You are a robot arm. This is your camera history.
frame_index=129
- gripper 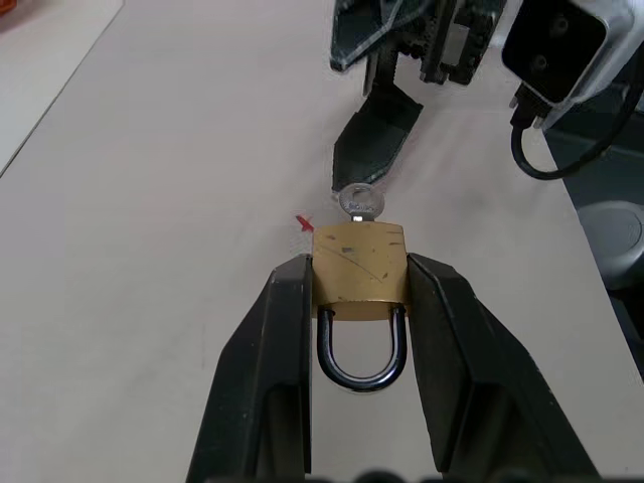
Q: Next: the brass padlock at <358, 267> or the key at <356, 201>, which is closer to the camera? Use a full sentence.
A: Between the brass padlock at <358, 267> and the key at <356, 201>, the one more in the foreground is the brass padlock.
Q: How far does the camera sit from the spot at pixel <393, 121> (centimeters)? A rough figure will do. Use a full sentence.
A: The spot at pixel <393, 121> sits 22 cm from the camera.
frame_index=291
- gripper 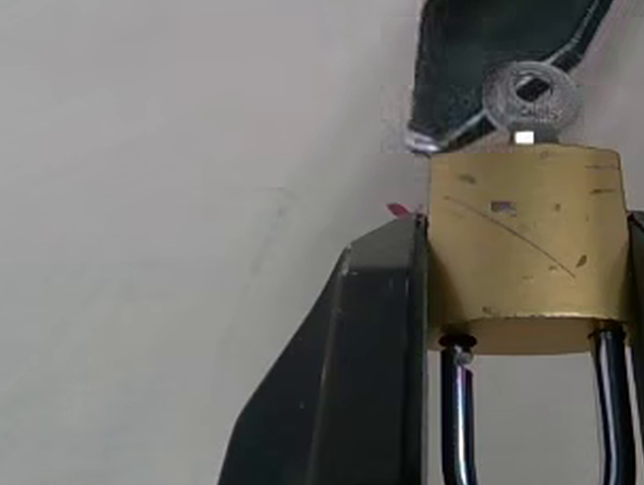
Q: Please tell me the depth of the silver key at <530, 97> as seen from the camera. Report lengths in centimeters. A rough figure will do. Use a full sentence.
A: The silver key at <530, 97> lies at roughly 11 cm from the camera.
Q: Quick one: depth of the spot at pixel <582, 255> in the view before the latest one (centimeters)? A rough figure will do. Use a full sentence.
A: The z-distance from the camera to the spot at pixel <582, 255> in the view before the latest one is 23 cm.
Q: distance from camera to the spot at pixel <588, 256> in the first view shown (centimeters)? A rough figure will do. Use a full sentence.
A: Measured from the camera, the spot at pixel <588, 256> in the first view shown is 22 cm away.
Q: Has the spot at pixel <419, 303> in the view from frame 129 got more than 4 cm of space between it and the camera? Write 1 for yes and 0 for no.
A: 1
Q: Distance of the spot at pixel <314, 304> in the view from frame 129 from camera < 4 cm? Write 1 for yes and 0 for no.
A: 0
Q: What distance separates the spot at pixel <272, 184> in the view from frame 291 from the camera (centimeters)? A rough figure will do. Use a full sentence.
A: In camera coordinates, the spot at pixel <272, 184> in the view from frame 291 has a depth of 24 cm.
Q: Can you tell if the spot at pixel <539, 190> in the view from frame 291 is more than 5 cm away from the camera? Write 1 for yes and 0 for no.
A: 1
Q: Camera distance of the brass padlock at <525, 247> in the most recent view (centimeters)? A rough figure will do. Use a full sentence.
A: Measured from the camera, the brass padlock at <525, 247> in the most recent view is 9 cm away.
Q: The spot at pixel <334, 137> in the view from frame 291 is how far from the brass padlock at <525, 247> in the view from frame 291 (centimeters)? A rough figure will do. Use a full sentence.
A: The direct distance between the brass padlock at <525, 247> in the view from frame 291 and the spot at pixel <334, 137> in the view from frame 291 works out to 16 cm.
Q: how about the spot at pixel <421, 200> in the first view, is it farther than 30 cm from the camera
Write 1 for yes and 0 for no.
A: 0
